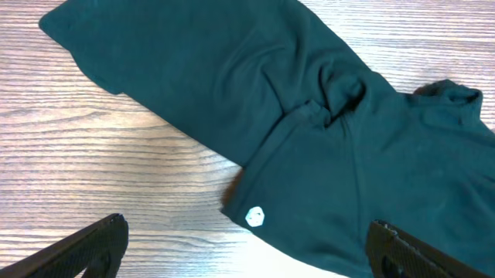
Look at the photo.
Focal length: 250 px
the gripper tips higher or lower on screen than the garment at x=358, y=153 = lower
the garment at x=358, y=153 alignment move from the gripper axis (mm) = right by 121 / down by 62
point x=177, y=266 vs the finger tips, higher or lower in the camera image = lower
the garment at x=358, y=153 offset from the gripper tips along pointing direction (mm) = 170
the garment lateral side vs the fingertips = right
